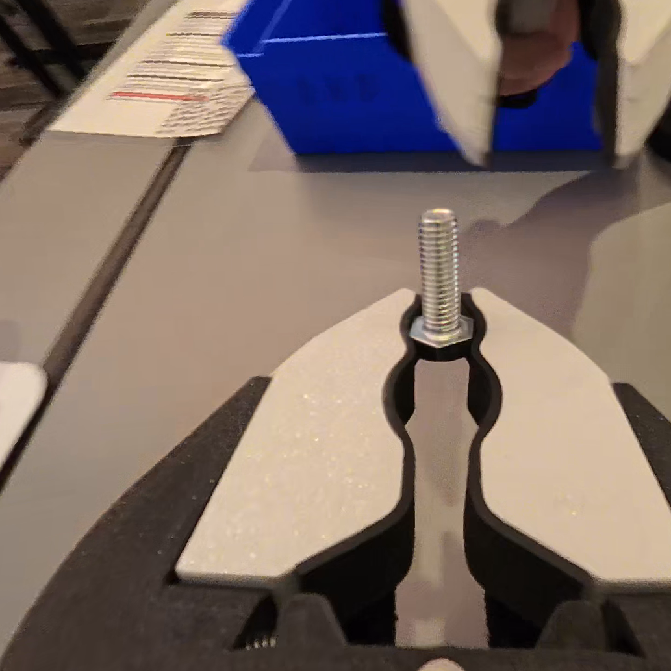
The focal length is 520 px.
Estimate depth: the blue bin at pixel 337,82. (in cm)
38.0 cm
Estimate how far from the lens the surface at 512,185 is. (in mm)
372 mm
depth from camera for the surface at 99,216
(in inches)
19.3 in
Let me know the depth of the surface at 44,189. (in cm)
53.4 cm
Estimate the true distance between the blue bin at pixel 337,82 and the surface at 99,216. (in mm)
237 mm
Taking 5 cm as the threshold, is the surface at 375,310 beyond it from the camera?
Yep
